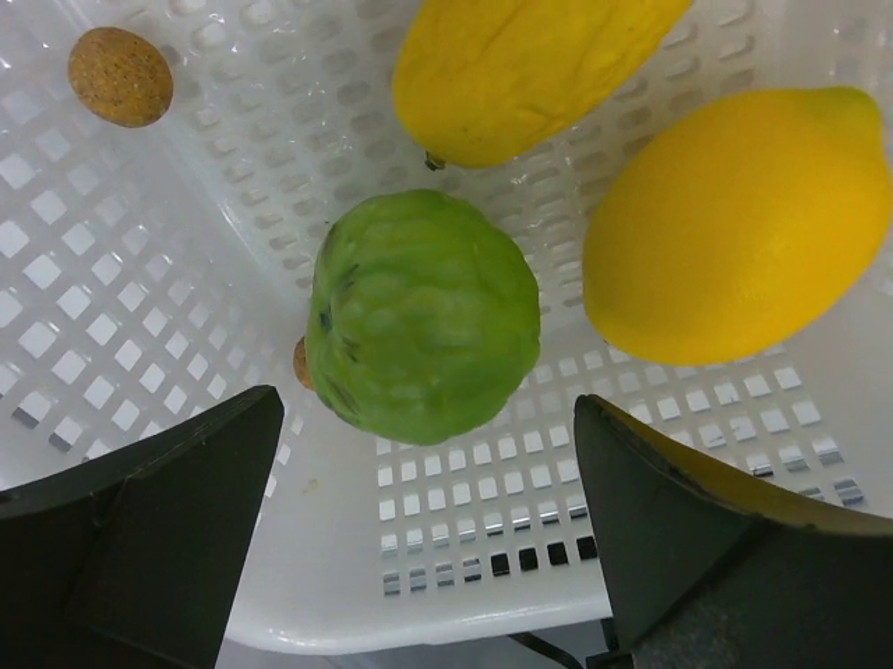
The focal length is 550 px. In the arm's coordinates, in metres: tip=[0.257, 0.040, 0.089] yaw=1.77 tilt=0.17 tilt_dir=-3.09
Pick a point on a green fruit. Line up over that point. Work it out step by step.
Green fruit: pixel (422, 315)
Spot straight below the gripper: (425, 403)
Error right in the image ≈ 0.000 m
Error up in the image ≈ 0.024 m
Image right, in the arm's axes = (cos(yaw), sin(yaw)) = (cos(1.77), sin(1.77)) = (-0.198, 0.980)
Image up, in the arm's axes = (-sin(yaw), cos(yaw)) = (-0.980, -0.198)
Move = error right * image right + error up * image up = 0.000 * (-0.198, 0.980) + 0.024 * (-0.980, -0.198) = (-0.024, -0.005) m
Target = tip + move = (0.257, 0.040) + (-0.024, -0.005) = (0.233, 0.035) m
Distance to move = sqrt((-0.024)^2 + (-0.005)^2) = 0.025 m
Lined up before the move (within 0.02 m)? 0.025 >= 0.02, so no
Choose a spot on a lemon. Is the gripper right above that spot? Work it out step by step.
Lemon: pixel (733, 225)
Spot straight below the gripper: (425, 403)
Error right in the image ≈ 0.076 m
Error up in the image ≈ 0.044 m
Image right, in the arm's axes = (cos(yaw), sin(yaw)) = (cos(1.77), sin(1.77)) = (-0.198, 0.980)
Image up, in the arm's axes = (-sin(yaw), cos(yaw)) = (-0.980, -0.198)
Move = error right * image right + error up * image up = 0.076 * (-0.198, 0.980) + 0.044 * (-0.980, -0.198) = (-0.058, 0.066) m
Target = tip + move = (0.257, 0.040) + (-0.058, 0.066) = (0.199, 0.106) m
Distance to move = sqrt((-0.058)^2 + 0.066^2) = 0.088 m
Lined up (within 0.02 m)? 0.088 >= 0.02, so no
